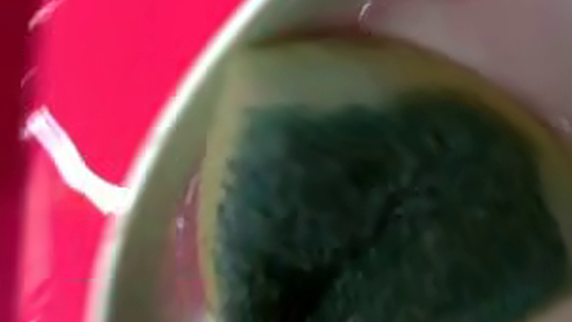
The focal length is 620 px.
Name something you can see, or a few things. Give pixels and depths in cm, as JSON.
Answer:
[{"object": "sponge", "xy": [393, 239], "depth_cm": 8.4}]

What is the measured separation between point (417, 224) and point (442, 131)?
1.3 cm

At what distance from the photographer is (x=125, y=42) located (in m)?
0.093

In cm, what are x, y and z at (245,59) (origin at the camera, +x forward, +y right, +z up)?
(8.6, -0.6, 1.4)

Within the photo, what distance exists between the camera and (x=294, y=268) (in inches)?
3.20

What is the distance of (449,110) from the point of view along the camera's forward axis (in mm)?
87

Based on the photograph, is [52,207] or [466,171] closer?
[466,171]

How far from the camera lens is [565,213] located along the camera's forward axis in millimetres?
94

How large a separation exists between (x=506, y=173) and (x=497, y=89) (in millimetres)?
12

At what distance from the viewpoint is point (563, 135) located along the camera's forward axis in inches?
3.54

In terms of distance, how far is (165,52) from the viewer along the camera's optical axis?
0.093m

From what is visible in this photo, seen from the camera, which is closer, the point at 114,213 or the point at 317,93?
the point at 317,93

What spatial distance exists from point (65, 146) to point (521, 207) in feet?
0.240

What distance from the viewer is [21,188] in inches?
4.26

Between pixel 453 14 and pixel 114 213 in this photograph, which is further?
pixel 114 213

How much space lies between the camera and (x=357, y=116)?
0.277ft

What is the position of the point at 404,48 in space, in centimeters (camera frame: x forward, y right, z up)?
(8.7, 1.7, 1.6)
